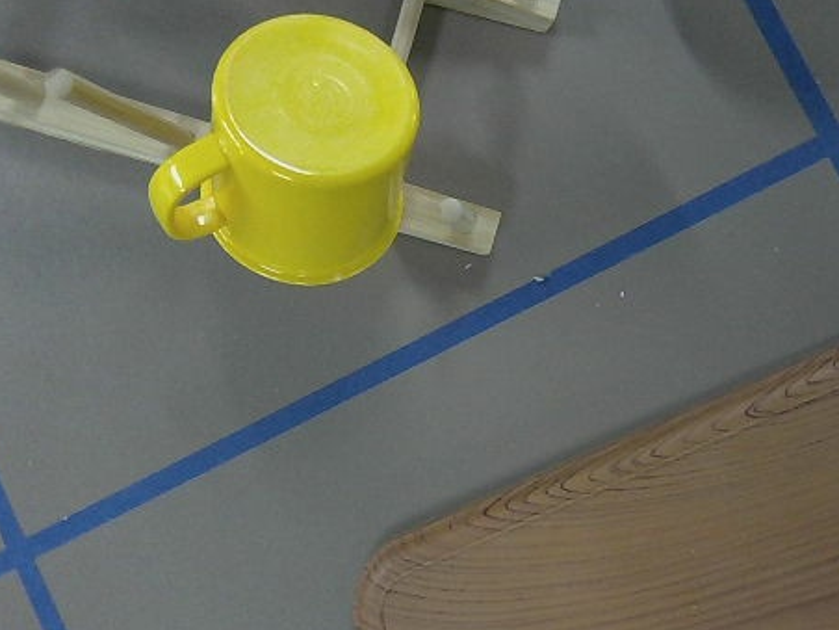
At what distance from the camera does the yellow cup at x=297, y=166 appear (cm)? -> About 26.5 centimetres.
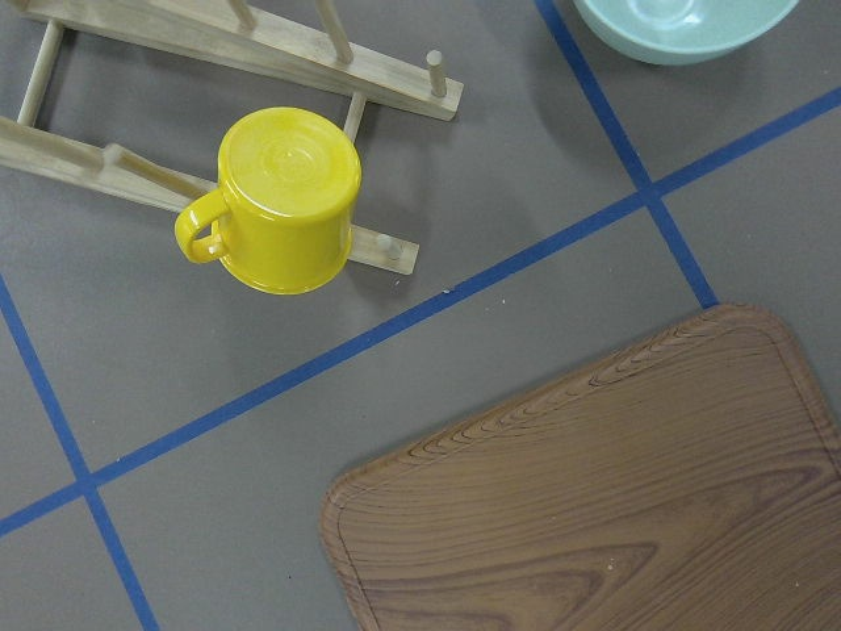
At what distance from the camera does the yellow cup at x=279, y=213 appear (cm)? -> About 27.3 centimetres.
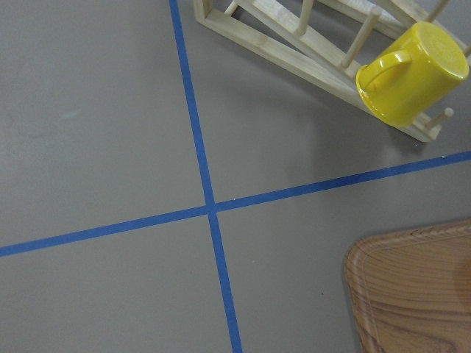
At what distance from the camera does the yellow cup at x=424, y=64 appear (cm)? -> About 28.2 centimetres.
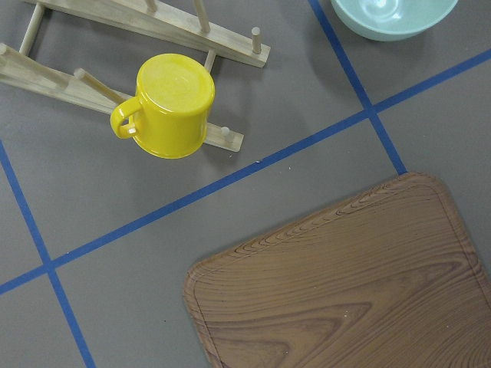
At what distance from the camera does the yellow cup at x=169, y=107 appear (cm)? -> About 29.0 centimetres.
